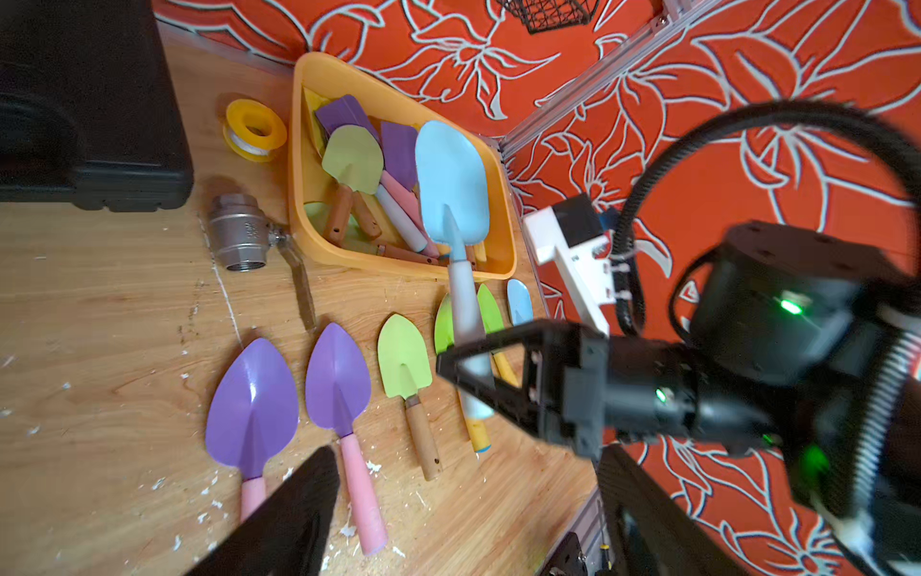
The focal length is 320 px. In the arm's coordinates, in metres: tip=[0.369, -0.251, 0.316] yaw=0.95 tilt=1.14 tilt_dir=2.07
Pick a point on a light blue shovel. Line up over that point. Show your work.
Light blue shovel: pixel (450, 184)
Spot straight below the gripper: (237, 461)
Offset right in the picture ~ 0.048 m
Offset up in the picture ~ 0.179 m
Picture right, in the arm's axes = (cos(yaw), sin(yaw)) = (cos(0.95), sin(0.95)) = (0.582, 0.813)
Picture up, in the arm's axes = (-sin(yaw), cos(yaw)) = (-0.813, 0.582)
Move = offset right * picture right + offset up * picture up = 0.048 * (0.582, 0.813) + 0.179 * (-0.813, 0.582) = (-0.118, 0.143) m
New position = tip + move = (0.369, -0.251) + (-0.118, 0.143) = (0.251, -0.108) m
Length of the move = sqrt((-0.118)**2 + 0.143**2) = 0.185 m
Lined up before the move (within 0.02 m)? 0.185 >= 0.02, so no
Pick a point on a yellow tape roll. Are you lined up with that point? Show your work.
Yellow tape roll: pixel (255, 131)
Spot straight below the gripper: (237, 461)
Offset right in the picture ~ -0.077 m (measured parallel to the ground, though from here the point appears right of the landing spot)
Offset up in the picture ~ 0.316 m
Picture right, in the arm's axes = (cos(yaw), sin(yaw)) = (cos(0.95), sin(0.95)) = (0.582, 0.813)
Picture up, in the arm's axes = (-sin(yaw), cos(yaw)) = (-0.813, 0.582)
Move = offset right * picture right + offset up * picture up = -0.077 * (0.582, 0.813) + 0.316 * (-0.813, 0.582) = (-0.302, 0.121) m
New position = tip + move = (0.369, -0.251) + (-0.302, 0.121) = (0.067, -0.130) m
Length of the move = sqrt((-0.302)**2 + 0.121**2) = 0.325 m
Lined up (within 0.02 m)? 0.325 >= 0.02, so no
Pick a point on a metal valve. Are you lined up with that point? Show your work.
Metal valve: pixel (239, 231)
Spot straight below the gripper: (237, 461)
Offset right in the picture ~ -0.059 m
Offset up in the picture ~ 0.175 m
Picture right, in the arm's axes = (cos(yaw), sin(yaw)) = (cos(0.95), sin(0.95)) = (0.582, 0.813)
Picture up, in the arm's axes = (-sin(yaw), cos(yaw)) = (-0.813, 0.582)
Move = offset right * picture right + offset up * picture up = -0.059 * (0.582, 0.813) + 0.175 * (-0.813, 0.582) = (-0.177, 0.054) m
New position = tip + move = (0.369, -0.251) + (-0.177, 0.054) = (0.192, -0.197) m
Length of the move = sqrt((-0.177)**2 + 0.054**2) = 0.185 m
Lined up (within 0.02 m)? 0.185 >= 0.02, so no
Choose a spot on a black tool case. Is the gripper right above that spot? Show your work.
Black tool case: pixel (89, 100)
Spot straight below the gripper: (237, 461)
Offset right in the picture ~ -0.170 m
Offset up in the picture ~ 0.218 m
Picture right, in the arm's axes = (cos(yaw), sin(yaw)) = (cos(0.95), sin(0.95)) = (0.582, 0.813)
Picture up, in the arm's axes = (-sin(yaw), cos(yaw)) = (-0.813, 0.582)
Move = offset right * picture right + offset up * picture up = -0.170 * (0.582, 0.813) + 0.218 * (-0.813, 0.582) = (-0.276, -0.011) m
New position = tip + move = (0.369, -0.251) + (-0.276, -0.011) = (0.093, -0.262) m
Length of the move = sqrt((-0.276)**2 + (-0.011)**2) = 0.276 m
Lined up (within 0.02 m)? 0.276 >= 0.02, so no
